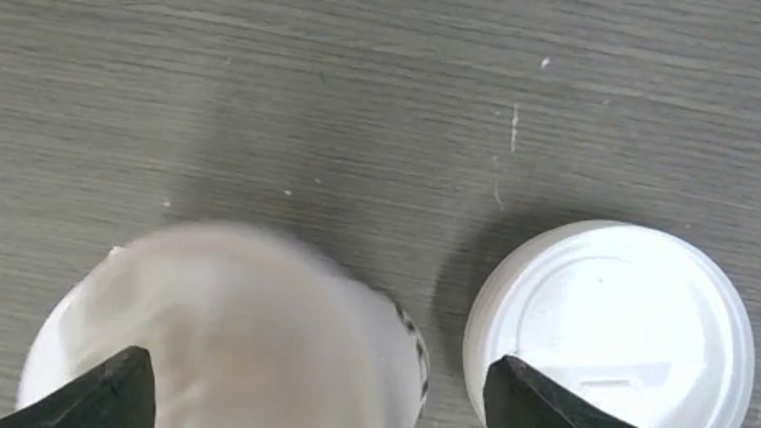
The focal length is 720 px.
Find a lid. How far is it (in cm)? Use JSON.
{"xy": [610, 302], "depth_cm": 22.9}
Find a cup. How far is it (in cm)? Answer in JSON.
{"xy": [290, 358], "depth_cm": 15.4}
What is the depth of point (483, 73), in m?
0.255
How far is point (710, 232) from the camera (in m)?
0.265
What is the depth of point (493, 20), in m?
0.252
